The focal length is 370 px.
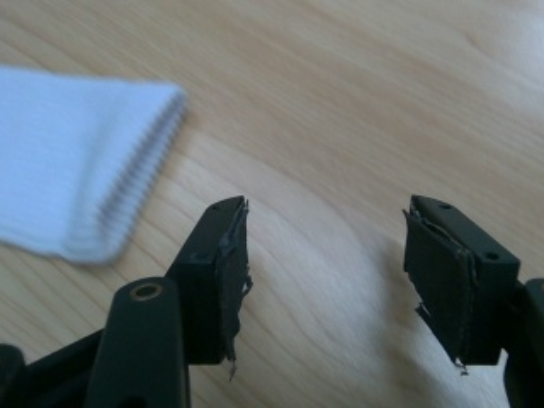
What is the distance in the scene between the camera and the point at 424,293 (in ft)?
0.28

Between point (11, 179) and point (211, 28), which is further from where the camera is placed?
point (211, 28)

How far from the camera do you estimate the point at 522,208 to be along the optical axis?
119mm

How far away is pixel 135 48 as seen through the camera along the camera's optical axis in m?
0.17

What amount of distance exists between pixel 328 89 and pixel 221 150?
49 millimetres

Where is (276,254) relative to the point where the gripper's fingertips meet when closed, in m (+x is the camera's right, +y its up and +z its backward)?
(-0.014, -0.008, -0.010)

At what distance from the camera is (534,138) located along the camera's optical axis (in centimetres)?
12.9

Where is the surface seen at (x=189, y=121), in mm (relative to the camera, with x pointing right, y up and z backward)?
(-32, 32, -147)

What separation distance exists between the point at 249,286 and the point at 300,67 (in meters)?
0.09

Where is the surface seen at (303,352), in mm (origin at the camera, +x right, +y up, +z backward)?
(9, -44, -108)

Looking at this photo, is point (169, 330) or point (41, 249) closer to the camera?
point (169, 330)

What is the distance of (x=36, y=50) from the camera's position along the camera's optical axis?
172 mm

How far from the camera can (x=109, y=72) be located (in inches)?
6.38

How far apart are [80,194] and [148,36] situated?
0.09 meters

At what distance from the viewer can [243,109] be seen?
0.481 feet

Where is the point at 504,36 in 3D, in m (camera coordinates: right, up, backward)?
(0.098, 0.071, -0.150)

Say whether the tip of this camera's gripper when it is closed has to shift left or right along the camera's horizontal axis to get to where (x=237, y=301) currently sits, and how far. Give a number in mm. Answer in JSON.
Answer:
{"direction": "left", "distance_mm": 23}

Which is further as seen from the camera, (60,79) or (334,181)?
(60,79)

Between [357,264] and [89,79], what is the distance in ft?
0.41

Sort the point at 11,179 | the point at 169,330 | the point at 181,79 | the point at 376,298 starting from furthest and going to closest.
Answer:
the point at 181,79 > the point at 11,179 > the point at 376,298 > the point at 169,330

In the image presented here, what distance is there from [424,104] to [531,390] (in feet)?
0.35

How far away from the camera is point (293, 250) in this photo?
0.397 ft

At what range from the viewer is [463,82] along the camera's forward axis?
0.14 m

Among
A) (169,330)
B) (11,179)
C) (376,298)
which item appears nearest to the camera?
(169,330)

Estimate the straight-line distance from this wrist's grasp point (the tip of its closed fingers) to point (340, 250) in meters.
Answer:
0.01

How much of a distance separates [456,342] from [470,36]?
136mm

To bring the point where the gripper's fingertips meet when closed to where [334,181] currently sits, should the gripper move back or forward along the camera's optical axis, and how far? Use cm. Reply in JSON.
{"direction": "forward", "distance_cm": 1.8}
